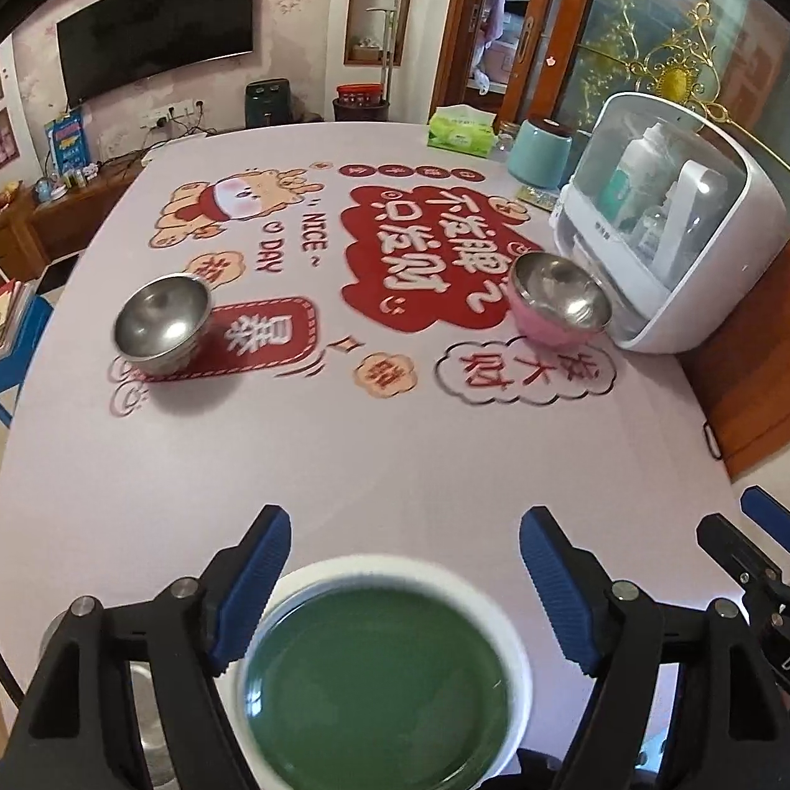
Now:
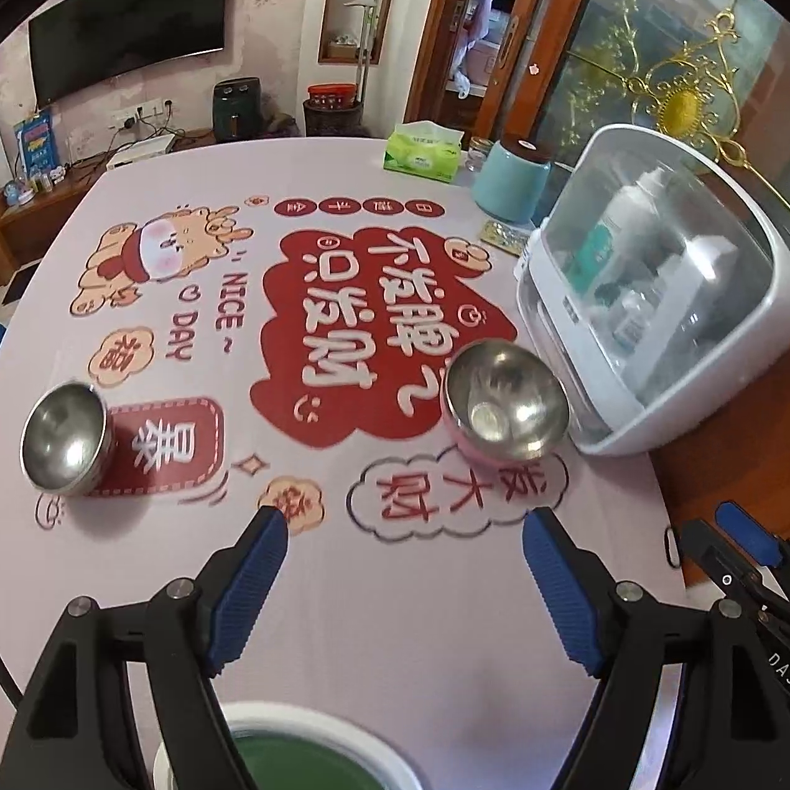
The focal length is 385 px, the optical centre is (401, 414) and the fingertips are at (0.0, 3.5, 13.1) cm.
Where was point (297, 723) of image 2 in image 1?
[397, 578]
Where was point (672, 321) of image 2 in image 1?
[680, 225]
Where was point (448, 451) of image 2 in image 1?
[516, 339]
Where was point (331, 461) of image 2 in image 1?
[418, 341]
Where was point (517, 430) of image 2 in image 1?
[571, 319]
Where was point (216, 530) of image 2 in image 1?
[315, 397]
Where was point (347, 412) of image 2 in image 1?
[428, 307]
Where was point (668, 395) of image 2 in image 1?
[687, 277]
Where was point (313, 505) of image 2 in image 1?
[406, 374]
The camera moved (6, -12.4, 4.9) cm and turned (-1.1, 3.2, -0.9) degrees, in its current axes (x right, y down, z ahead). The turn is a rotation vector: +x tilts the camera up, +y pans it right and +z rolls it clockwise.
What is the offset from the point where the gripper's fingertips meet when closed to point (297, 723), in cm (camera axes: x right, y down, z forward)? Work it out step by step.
Same point in image 1: (397, 578)
Lens distortion: too large to triangulate
Depth by eye ≈ 21.2 cm
Right of the camera ≈ -7.9 cm
Down from the camera ≈ 23.4 cm
From the fingertips = (right, down, depth) - fingertips = (-7.9, 23.4, 21.2) - (0.0, 3.5, 13.1) = (-7.9, 19.9, 8.1) cm
Is that point where the fingertips would close? no
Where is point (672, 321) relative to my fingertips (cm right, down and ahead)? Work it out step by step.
Same point in image 1: (680, 225)
Lens distortion: too large to triangulate
Depth by eye ≈ 24.0 cm
Right of the camera ≈ 21.3 cm
Down from the camera ≈ -7.3 cm
From the fingertips = (right, down, depth) - fingertips = (21.3, -7.3, 24.0) - (0.0, 3.5, 13.1) = (21.3, -10.8, 10.9) cm
Is that point where the fingertips would close? no
